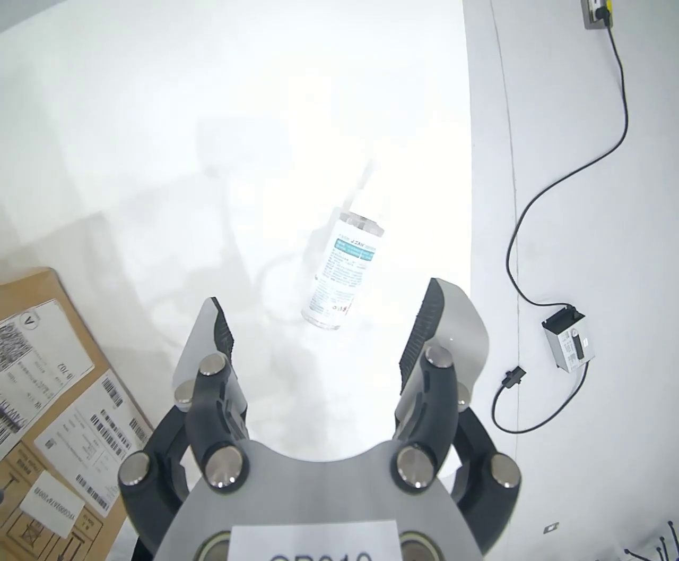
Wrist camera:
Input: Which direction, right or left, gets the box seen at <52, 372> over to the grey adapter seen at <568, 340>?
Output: Right.
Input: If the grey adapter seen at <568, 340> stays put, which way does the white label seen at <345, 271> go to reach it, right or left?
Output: Right.
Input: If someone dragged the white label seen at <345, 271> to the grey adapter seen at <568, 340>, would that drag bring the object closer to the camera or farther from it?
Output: Farther.
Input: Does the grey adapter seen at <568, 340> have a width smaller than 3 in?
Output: Nope.
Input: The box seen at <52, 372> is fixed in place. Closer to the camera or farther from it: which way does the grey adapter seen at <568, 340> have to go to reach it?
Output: Closer.
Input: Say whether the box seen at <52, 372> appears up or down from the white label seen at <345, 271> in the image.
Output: Down.
